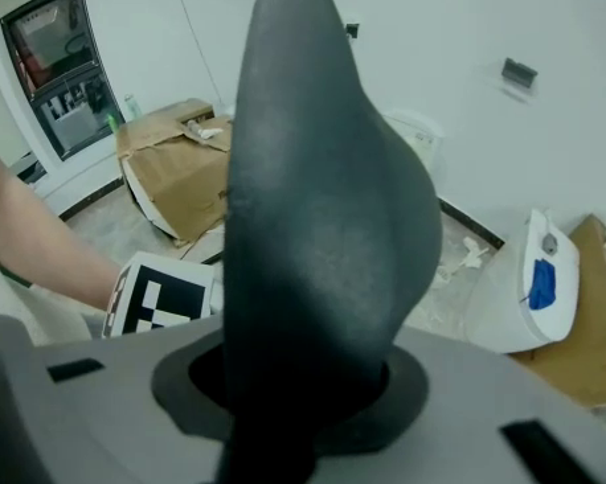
camera-to-point (179, 238) minus camera-to-point (312, 255)?
A: 100.0 cm
B: 63.7 cm
C: 25.8 cm
D: 40.5 cm
-> A
Is distance camera to point (473, 115) smaller than 40 cm?
A: No
B: Yes
-> A
How far is point (152, 122) from me, looking through this camera?
A: 53.4 cm
B: 195.5 cm
C: 126.8 cm
D: 82.3 cm
-> D
Depth estimate for point (127, 102), please.
A: 94.0 cm
B: 59.1 cm
C: 149.5 cm
-> A
Tell me the distance from the viewpoint to point (212, 196).
A: 106.8 cm
B: 215.5 cm
-> A
I want to know how far point (216, 189) is from the camera.
A: 106.1 cm
B: 60.5 cm
C: 34.4 cm
-> A
What is the true 3D distance from point (212, 196) to point (312, 255)?
A: 116.4 cm
B: 224.3 cm
-> A
